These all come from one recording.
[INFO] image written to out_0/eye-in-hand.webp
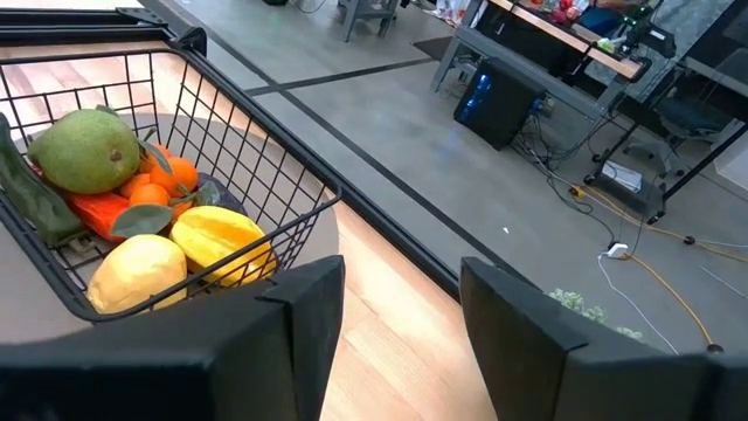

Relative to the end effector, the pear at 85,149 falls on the left.
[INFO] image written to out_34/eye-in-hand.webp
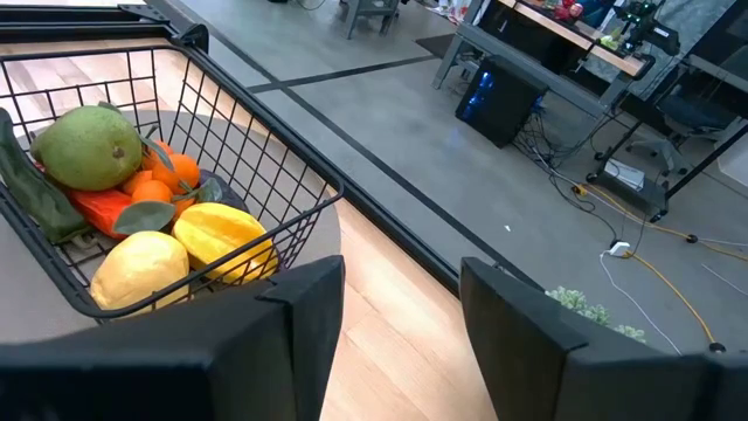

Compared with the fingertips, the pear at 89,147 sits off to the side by 26 cm left.
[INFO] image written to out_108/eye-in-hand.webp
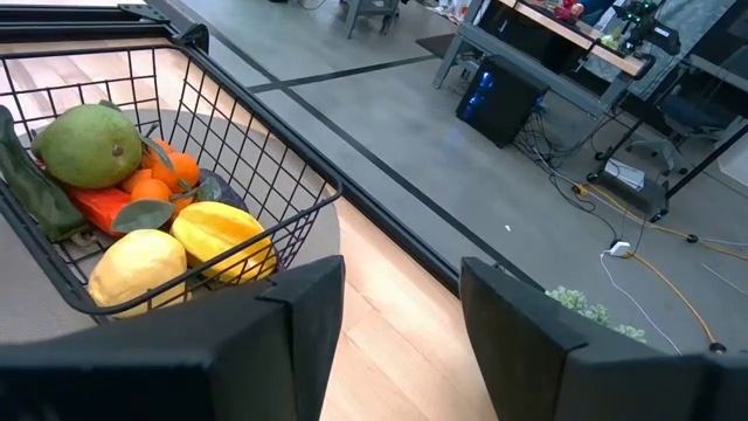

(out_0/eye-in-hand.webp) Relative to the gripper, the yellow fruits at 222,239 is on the left.
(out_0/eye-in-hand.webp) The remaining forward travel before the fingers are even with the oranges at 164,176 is 25 cm.
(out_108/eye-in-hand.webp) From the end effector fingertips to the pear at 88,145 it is 36 cm.
